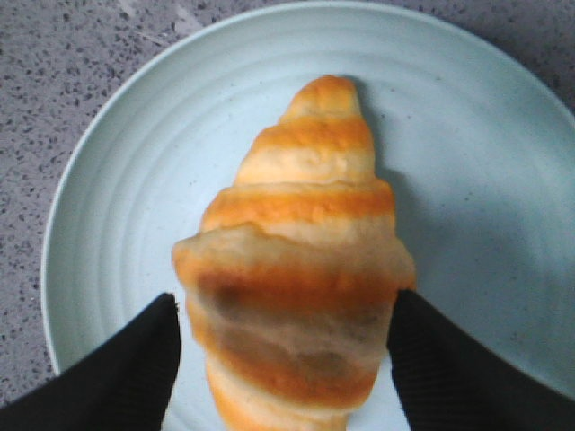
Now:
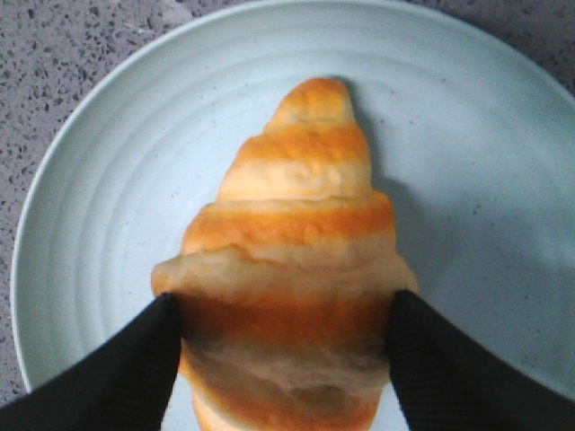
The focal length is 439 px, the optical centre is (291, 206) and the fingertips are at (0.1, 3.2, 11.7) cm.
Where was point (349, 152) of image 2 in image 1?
[354, 142]
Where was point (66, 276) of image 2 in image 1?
[90, 256]
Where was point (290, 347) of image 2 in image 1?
[296, 314]
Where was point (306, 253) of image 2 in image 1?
[314, 230]
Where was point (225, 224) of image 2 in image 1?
[241, 203]
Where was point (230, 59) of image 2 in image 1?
[247, 58]
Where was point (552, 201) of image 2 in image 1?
[538, 190]
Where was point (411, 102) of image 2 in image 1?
[410, 99]
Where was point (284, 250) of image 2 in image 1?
[294, 228]
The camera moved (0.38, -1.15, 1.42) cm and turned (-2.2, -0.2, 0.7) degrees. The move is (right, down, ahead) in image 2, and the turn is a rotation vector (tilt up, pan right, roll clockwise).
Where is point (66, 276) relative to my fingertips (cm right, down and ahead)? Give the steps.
In image 1: (90, 256)
Lens distortion: small
With the camera's turn undone = (90, 256) rotated by (2.2, 0.2, -0.7) degrees = (93, 241)
Parallax in y = 241 − 276 = -35 px
Pixels from centre = 241 − 206 = 35 px
Depth = (focal length × move down − pixels from centre × move ahead) ÷ parallax = (439 × (-1.15) − 35 × 1.42) ÷ (-35) = (-504.85 − 49.7) ÷ (-35) = -554.55 ÷ (-35) = 15.8 cm
Right of the camera = (x − centre x) × depth ÷ focal length = (66 − 291) × 15.8 ÷ 439 = -8.1 cm
Down from the camera = (y − centre y) × depth ÷ focal length = (276 − 206) × 15.8 ÷ 439 = 2.5 cm
Offset = (right, down, depth) − fingertips = (-8.1, 2.5, 15.8) − (0.1, 3.2, 11.7) = (-8.2, -0.7, 4.1) cm
Between the fingers? no
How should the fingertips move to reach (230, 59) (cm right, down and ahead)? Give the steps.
In image 1: (247, 58)
Lens distortion: small
With the camera's turn undone = (247, 58) rotated by (2.2, 0.2, -0.7) degrees = (246, 40)
Parallax in y = 40 − 59 = -19 px
Pixels from centre = 40 − 206 = -166 px
Depth = (focal length × move down − pixels from centre × move ahead) ÷ parallax = (439 × (-1.15) − (-166) × 1.42) ÷ (-19) = (-504.85 − (-235.72)) ÷ (-19) = -269.13 ÷ (-19) = 14.2 cm
Right of the camera = (x − centre x) × depth ÷ focal length = (230 − 291) × 14.2 ÷ 439 = -2.0 cm
Down from the camera = (y − centre y) × depth ÷ focal length = (59 − 206) × 14.2 ÷ 439 = -4.8 cm
Offset = (right, down, depth) − fingertips = (-2.0, -4.8, 14.2) − (0.1, 3.2, 11.7) = (-2.1, -8.0, 2.5) cm
Between the fingers? no
